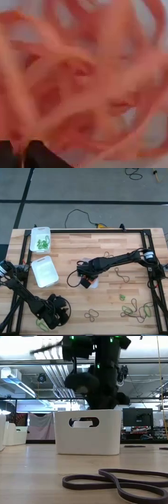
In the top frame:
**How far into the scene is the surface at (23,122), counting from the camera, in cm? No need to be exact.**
~12 cm.

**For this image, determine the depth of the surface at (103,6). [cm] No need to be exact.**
~15 cm.

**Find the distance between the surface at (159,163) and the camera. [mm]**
~178 mm.

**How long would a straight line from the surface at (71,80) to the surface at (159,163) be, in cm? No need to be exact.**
~8 cm.

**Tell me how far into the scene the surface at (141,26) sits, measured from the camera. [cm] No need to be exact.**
~16 cm.

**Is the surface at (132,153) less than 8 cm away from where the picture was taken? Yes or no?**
No.

